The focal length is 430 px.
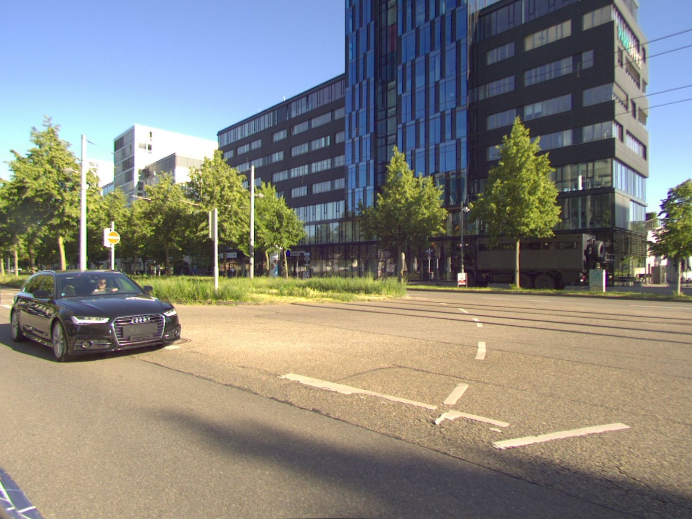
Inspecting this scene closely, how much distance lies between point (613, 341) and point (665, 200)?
69.6ft

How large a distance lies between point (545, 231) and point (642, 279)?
21.3m

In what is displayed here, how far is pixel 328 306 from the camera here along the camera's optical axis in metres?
15.8

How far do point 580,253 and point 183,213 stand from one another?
34.3m

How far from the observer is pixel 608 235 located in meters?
37.7

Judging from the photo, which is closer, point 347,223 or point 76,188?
point 76,188

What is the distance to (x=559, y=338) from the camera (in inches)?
332

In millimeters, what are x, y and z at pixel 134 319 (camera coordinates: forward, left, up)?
(7487, 3729, -1032)

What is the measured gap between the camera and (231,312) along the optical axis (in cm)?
1420

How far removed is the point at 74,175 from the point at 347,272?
40.0 m

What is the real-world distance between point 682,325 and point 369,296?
1163cm

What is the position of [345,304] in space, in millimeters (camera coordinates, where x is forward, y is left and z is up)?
(16438, 38, -1664)

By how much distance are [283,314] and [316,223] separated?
52.2 meters

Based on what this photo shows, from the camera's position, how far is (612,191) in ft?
123

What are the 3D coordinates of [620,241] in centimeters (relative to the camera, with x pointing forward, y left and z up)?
(3706, -2307, 148)

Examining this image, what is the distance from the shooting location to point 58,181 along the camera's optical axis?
2660 centimetres

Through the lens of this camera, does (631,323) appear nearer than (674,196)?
Yes

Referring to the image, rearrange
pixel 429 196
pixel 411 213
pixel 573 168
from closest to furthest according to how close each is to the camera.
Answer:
1. pixel 411 213
2. pixel 429 196
3. pixel 573 168

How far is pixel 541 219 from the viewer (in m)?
27.9

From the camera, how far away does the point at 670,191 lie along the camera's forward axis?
2366 centimetres

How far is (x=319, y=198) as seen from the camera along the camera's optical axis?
64.1 m

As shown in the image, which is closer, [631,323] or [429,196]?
[631,323]

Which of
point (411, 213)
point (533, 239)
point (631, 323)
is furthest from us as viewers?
point (411, 213)
